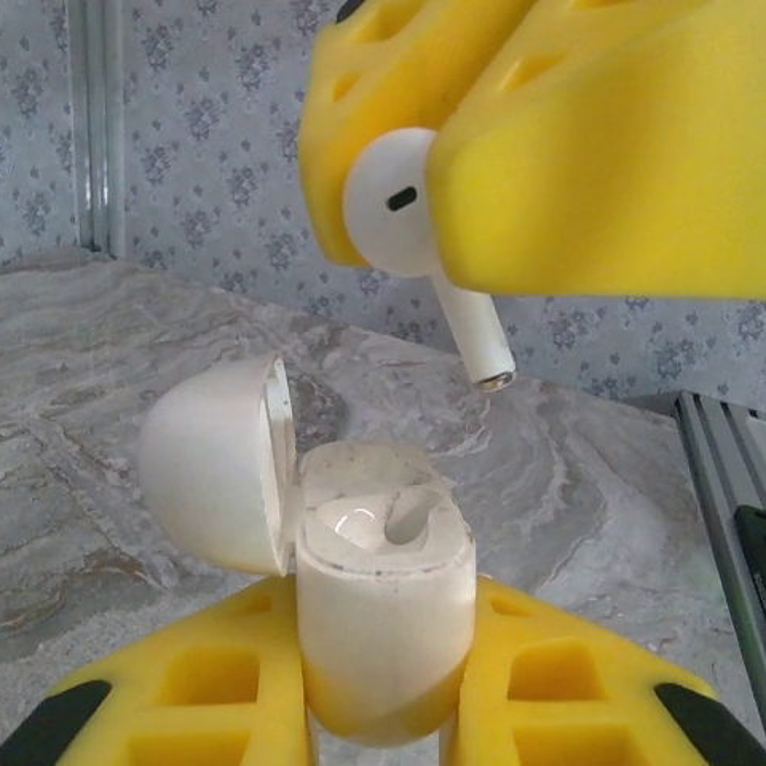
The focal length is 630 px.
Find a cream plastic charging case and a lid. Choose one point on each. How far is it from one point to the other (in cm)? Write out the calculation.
Cream plastic charging case: at (374, 530), depth ≈ 7.1 cm
Lid: at (219, 434), depth ≈ 6.4 cm
Gap across the image ≈ 2.0 cm
Depth gap = 7.1 − 6.4 = 0.7 cm
Straight-line distance = √(gap across the image² + depth gap²) = √(2.0² + 0.7²) = 2.1 cm
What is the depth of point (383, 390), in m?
0.565
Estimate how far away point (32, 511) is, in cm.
36.6
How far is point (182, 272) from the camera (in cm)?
81.2
